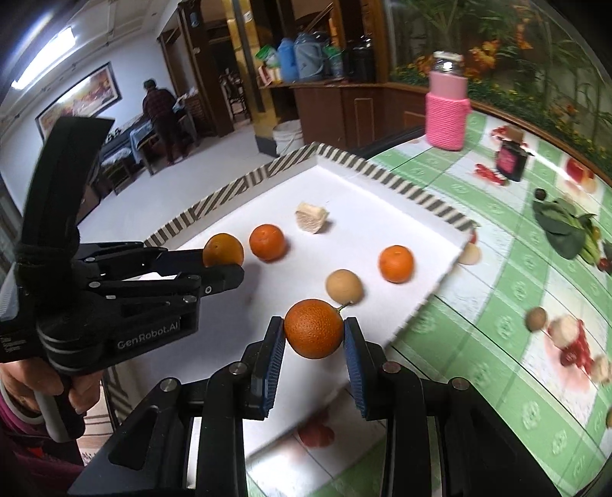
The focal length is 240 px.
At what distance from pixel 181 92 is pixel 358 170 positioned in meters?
4.673

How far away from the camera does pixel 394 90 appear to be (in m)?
0.981

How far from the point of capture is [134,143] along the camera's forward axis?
7.554ft

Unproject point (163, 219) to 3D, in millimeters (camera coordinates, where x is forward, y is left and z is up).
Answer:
(1762, 1316, 390)

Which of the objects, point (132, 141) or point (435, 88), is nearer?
point (435, 88)

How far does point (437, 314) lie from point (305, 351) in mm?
120

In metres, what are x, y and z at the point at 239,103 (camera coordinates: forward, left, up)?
(3.456, 1.334, 2.942)

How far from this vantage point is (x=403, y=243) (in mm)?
210

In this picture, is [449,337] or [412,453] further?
[449,337]

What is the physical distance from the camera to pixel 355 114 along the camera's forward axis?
3.882ft

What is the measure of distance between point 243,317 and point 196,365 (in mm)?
57

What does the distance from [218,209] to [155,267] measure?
121 millimetres

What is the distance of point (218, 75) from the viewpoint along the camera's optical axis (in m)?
2.464

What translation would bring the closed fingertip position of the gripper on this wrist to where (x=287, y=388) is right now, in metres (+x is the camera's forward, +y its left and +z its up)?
(0.014, 0.018, -0.049)

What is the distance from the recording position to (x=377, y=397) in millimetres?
66

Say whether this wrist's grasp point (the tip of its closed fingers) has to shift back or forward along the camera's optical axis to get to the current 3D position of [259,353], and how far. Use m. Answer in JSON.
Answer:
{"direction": "back", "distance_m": 0.043}

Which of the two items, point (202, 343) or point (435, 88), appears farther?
point (435, 88)

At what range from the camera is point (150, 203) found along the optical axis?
6.695 feet

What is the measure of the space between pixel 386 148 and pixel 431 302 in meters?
0.284

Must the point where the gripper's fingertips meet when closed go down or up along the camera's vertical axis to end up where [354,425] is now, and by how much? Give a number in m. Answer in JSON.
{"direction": "down", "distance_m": 0.069}

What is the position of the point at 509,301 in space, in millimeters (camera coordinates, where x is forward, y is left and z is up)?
(157, -181, -35)

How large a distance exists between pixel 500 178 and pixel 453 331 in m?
0.302

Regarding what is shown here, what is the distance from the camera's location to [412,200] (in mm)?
221

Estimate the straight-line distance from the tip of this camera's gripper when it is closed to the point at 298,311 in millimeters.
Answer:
23

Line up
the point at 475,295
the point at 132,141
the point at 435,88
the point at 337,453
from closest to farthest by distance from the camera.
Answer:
1. the point at 337,453
2. the point at 475,295
3. the point at 435,88
4. the point at 132,141

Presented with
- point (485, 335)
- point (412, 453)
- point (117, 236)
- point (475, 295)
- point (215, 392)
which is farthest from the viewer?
point (117, 236)

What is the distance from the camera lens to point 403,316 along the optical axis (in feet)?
0.549
